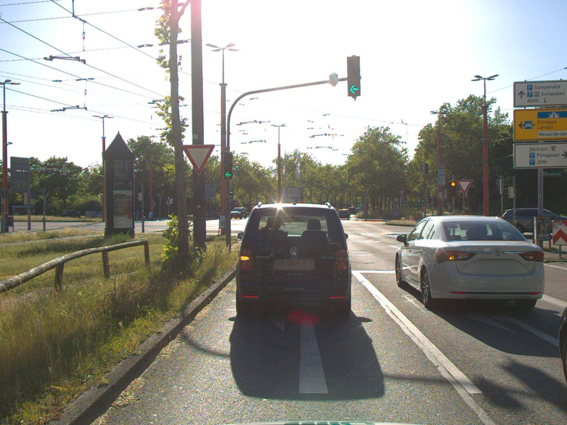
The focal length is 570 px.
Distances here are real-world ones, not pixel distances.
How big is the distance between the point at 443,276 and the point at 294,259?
236cm

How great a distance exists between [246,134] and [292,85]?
23045 mm

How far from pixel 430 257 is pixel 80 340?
217 inches

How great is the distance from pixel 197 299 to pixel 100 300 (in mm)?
1724

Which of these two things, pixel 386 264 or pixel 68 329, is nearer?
pixel 68 329

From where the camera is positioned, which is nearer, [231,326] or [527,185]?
[231,326]

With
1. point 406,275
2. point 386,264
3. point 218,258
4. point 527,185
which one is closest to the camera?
point 406,275

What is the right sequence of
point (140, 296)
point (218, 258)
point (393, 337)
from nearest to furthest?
point (393, 337)
point (140, 296)
point (218, 258)

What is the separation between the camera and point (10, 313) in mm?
6072

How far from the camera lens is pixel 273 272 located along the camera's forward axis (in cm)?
800

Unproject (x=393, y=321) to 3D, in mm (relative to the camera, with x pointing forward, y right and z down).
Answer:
(8042, 1560, 1461)

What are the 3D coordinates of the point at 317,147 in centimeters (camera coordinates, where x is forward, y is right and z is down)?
(3681, 222, -399)

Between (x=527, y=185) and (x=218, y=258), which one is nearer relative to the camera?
(x=218, y=258)

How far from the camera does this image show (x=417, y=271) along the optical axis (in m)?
10.2

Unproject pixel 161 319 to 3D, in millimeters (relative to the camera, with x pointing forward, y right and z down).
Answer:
(7409, -1573, 1310)

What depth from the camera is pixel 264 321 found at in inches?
315

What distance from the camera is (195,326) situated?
7584mm

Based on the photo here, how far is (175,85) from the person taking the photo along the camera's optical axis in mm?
12268

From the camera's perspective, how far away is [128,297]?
7540 mm

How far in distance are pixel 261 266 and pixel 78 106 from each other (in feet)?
52.6

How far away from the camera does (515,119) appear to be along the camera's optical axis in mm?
22216

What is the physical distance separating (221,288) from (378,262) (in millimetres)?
7675

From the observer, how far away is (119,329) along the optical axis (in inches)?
261
